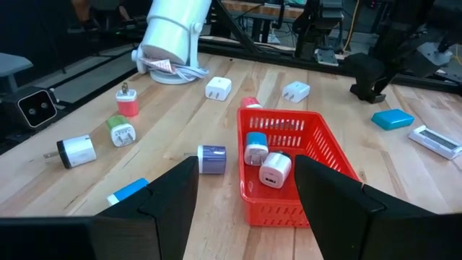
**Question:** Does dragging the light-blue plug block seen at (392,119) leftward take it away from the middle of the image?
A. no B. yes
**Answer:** A

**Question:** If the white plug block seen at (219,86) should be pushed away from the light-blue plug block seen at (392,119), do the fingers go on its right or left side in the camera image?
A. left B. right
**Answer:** B

